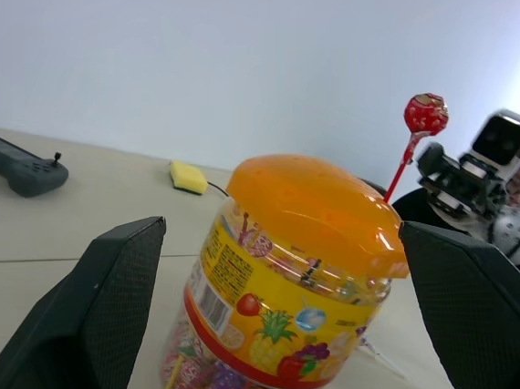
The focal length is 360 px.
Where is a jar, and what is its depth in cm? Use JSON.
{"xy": [285, 308], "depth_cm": 17.3}
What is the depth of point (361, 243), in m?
0.17
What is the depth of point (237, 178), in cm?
18.8
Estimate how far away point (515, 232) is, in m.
0.35
